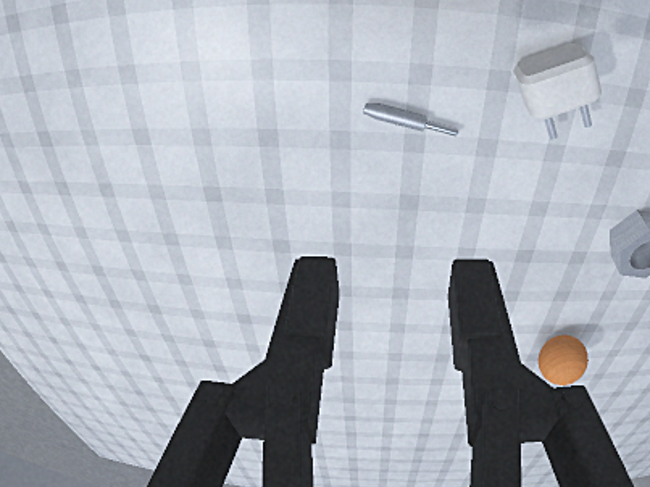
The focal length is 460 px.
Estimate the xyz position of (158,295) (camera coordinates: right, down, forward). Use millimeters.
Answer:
(-130, 41, 345)

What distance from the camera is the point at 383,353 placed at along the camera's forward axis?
1.178 ft

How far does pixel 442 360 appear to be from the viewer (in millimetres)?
358

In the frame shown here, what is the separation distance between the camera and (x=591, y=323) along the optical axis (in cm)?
31.3

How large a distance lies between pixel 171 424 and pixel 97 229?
0.31m

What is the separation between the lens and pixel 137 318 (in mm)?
370

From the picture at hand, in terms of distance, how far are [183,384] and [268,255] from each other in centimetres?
22.0

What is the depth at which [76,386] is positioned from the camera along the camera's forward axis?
0.49 meters

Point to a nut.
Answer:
(636, 234)

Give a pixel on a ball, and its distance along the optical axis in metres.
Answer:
(563, 360), 0.297 metres

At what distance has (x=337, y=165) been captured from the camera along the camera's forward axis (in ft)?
0.81

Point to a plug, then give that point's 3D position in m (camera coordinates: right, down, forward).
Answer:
(405,118), at (0.038, -0.060, 0.214)

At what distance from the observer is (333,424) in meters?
0.46

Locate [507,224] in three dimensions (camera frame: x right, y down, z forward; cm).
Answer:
(10.8, -1.0, 25.9)

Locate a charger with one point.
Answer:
[558, 84]

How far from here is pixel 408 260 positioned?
0.943 feet
